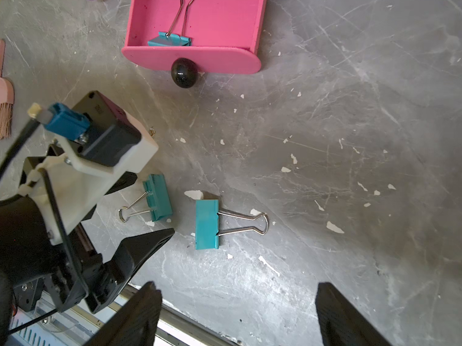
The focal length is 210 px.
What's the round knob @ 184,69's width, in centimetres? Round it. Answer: Approx. 3 cm.
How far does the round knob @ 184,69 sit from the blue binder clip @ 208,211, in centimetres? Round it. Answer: Approx. 15 cm.
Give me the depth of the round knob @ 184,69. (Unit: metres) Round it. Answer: Approx. 0.23 m.
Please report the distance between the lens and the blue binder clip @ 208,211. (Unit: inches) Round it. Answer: Approx. 9 in.
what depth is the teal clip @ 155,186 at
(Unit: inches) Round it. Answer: Approx. 10 in.
